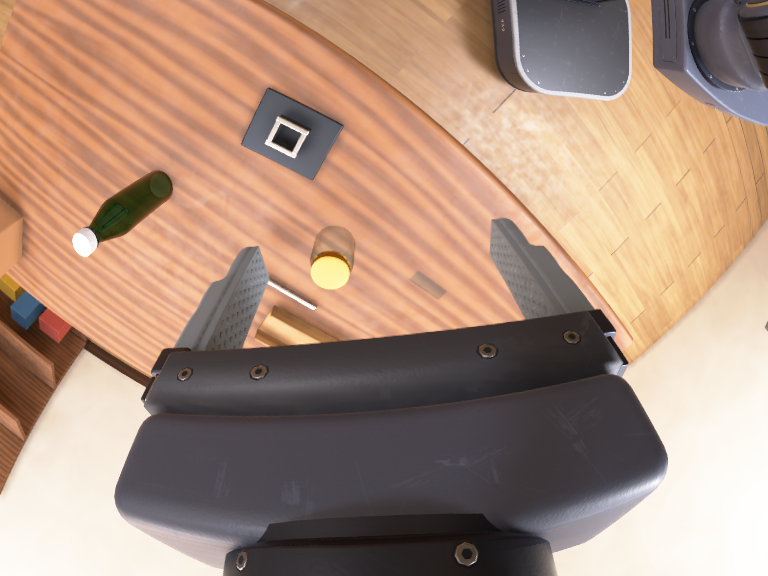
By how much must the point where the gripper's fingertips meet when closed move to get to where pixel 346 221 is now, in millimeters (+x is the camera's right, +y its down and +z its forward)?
(-58, -91, 398)

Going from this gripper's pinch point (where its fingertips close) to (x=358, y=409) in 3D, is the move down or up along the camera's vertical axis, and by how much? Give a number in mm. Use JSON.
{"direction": "down", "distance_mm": 42}

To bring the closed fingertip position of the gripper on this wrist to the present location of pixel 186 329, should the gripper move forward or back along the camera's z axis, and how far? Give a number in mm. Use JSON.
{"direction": "back", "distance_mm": 54}

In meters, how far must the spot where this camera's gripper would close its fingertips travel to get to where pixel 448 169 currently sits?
0.406

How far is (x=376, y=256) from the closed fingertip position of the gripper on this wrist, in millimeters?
440

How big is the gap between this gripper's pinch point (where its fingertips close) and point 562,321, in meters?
0.103

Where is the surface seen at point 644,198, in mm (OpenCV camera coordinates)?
(1318, -453, 1368)

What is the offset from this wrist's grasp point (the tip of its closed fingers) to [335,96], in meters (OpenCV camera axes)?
(-0.066, -0.258, 0.283)

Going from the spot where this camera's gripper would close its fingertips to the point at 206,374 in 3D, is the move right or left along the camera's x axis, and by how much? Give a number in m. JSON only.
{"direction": "left", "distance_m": 0.038}

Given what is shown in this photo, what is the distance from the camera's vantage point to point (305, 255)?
59.3 centimetres

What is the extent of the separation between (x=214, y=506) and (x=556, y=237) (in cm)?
169.4

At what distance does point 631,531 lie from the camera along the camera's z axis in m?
1.403

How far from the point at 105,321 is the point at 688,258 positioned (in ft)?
9.099

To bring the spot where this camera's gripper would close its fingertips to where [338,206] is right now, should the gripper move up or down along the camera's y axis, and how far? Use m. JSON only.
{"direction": "up", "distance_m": 0.113}

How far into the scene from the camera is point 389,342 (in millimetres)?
77

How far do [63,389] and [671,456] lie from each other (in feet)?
12.534

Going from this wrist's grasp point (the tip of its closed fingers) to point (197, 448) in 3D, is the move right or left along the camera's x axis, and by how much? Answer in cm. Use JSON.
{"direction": "left", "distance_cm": 3.2}

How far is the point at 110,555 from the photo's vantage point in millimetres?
1008

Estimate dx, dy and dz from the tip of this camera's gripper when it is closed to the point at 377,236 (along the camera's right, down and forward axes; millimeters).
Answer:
(-7, -68, 416)

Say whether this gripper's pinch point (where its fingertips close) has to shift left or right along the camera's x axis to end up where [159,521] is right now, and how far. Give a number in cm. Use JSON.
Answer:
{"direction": "left", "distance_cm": 3.7}
